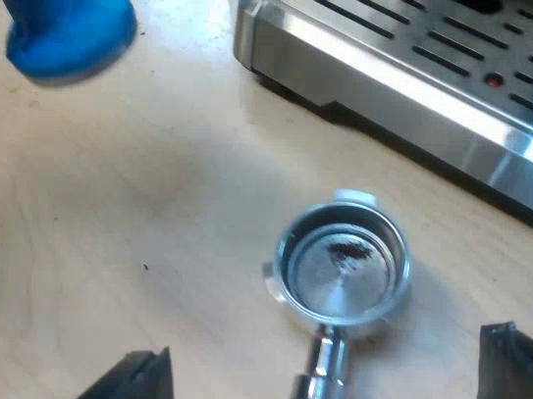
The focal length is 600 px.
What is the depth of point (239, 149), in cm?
37.6
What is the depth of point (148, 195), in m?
0.36
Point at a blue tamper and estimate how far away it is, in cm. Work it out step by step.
Pixel: (65, 34)
Edges: (6, 42), (133, 42)
Size in pixels = 133 - 6 = 127 px
Real size: about 4.8 cm
Depth = focal length * real size / size in pixels = 600 * 4.8 / 127 = 22.7 cm
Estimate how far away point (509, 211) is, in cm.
34.8
